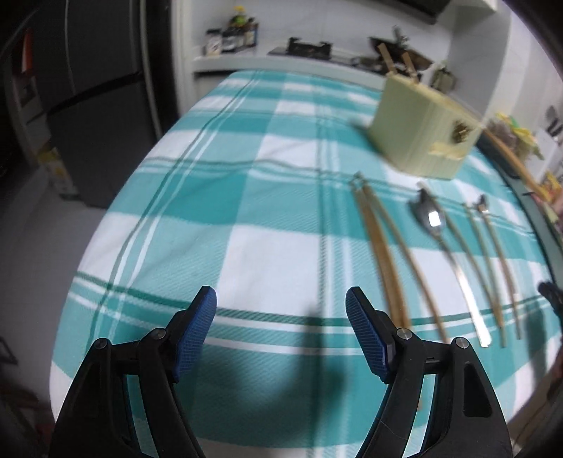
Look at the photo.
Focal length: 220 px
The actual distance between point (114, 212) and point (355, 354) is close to 10.5 inches.
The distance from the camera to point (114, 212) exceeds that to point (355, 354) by 2.2 inches.
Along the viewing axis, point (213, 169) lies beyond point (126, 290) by 3.9 inches.
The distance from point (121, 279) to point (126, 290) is 0.5 inches.
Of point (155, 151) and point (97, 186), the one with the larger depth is point (97, 186).
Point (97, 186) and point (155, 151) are 45.0 inches apart.
